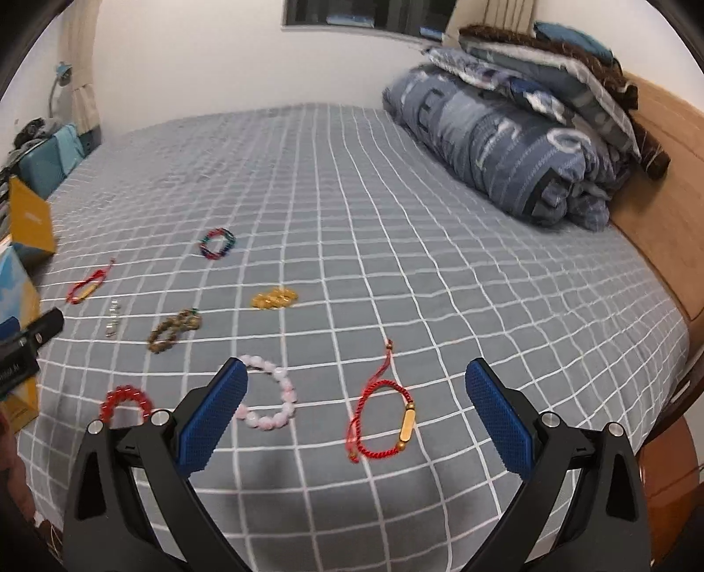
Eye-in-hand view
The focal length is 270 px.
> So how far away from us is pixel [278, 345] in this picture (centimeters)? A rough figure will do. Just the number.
25
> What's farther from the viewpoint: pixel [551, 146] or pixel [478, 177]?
pixel [478, 177]
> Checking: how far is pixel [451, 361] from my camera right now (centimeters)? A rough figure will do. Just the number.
25
